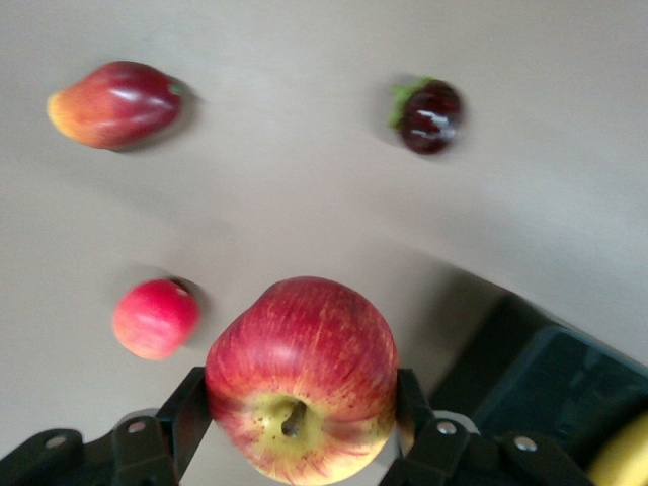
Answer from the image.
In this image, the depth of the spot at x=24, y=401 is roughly 48.8 centimeters.
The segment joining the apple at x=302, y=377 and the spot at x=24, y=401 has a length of 54.6 centimeters.
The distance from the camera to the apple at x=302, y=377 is 11.9 centimeters.
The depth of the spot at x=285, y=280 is 14.8 centimeters.
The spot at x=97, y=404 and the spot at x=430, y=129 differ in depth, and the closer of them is the spot at x=430, y=129.
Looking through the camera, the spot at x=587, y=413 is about 42.9 centimeters away.
